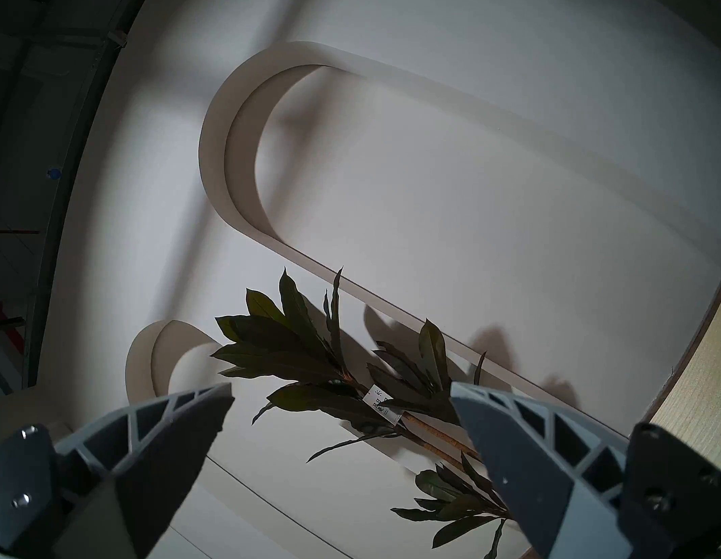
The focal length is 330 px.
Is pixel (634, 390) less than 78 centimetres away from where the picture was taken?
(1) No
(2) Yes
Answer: 1
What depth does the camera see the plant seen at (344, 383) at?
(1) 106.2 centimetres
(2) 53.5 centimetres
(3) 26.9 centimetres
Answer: 1
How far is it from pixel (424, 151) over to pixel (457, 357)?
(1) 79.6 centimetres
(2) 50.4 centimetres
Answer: 1
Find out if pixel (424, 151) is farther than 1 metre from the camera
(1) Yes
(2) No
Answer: 1
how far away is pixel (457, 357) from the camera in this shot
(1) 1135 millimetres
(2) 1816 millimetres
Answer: 1
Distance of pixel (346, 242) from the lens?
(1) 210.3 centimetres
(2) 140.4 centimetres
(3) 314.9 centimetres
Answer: 2
